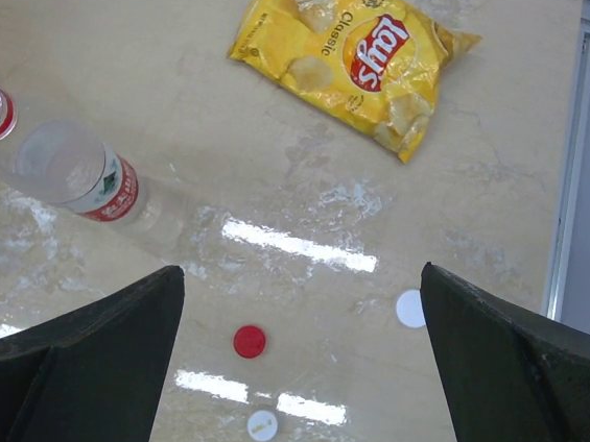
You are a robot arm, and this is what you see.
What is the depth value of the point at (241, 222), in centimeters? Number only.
43.0
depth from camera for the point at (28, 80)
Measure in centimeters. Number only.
44.0
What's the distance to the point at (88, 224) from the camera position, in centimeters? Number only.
42.0
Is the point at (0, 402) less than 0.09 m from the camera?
yes
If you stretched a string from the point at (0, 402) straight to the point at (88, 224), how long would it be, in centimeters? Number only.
39.6
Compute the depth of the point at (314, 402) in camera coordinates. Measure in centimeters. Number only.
40.5
